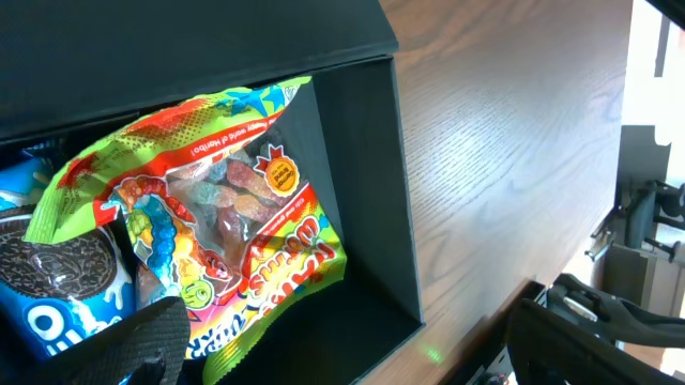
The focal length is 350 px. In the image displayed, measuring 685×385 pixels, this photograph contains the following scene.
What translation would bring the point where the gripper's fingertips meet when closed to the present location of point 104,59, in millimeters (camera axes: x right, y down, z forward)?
(-73, -75, 10)

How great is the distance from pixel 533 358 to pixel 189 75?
0.428 ft

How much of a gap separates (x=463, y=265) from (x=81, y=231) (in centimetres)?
37.1

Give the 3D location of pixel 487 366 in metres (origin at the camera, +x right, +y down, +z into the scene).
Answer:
(0.188, 0.230, 0.457)

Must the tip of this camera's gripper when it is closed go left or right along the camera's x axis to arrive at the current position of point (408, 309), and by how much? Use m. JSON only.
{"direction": "right", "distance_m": 0.045}

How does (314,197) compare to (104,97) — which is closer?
(104,97)

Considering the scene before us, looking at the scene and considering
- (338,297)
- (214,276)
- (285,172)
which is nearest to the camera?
(214,276)

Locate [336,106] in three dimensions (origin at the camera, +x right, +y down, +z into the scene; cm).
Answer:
(-0.6, -5.5, 22.3)

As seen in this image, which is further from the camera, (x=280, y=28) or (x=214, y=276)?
(x=214, y=276)

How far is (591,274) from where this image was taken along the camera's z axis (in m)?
3.237

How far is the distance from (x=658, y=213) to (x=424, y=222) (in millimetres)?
3701

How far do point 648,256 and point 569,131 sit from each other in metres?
3.490

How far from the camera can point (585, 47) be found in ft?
1.599

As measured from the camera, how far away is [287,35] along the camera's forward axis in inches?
5.45

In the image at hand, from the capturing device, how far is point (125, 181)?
144 millimetres

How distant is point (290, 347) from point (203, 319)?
6.7 centimetres

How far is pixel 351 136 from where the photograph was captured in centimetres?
22.1

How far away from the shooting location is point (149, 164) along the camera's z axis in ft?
0.486

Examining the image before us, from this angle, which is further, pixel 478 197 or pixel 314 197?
pixel 478 197

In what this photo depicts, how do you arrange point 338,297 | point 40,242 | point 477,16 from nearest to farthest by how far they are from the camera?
point 40,242, point 338,297, point 477,16

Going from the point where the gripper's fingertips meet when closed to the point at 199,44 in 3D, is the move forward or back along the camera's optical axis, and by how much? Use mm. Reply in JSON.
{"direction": "forward", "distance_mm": 25}

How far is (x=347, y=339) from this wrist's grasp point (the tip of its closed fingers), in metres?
0.143

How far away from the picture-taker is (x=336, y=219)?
27.1 centimetres

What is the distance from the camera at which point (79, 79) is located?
10.2 cm

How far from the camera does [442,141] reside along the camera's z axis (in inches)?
13.19

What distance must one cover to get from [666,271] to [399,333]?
3948mm

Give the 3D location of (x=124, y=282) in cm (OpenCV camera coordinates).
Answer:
(-10.2, 4.1, 15.9)
